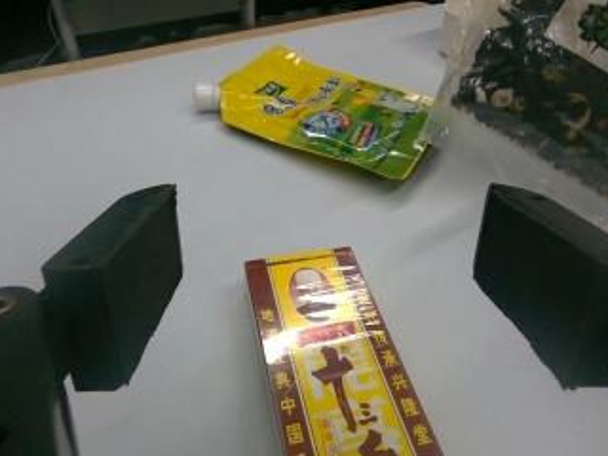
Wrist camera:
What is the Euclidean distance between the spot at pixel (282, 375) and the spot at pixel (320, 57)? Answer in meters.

0.398 m

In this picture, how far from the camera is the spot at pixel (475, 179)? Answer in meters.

0.322 m

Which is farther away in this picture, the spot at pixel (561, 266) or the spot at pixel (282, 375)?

the spot at pixel (282, 375)

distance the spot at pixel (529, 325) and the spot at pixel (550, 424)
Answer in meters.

0.137 m

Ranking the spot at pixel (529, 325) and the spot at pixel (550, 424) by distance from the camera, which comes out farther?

the spot at pixel (550, 424)

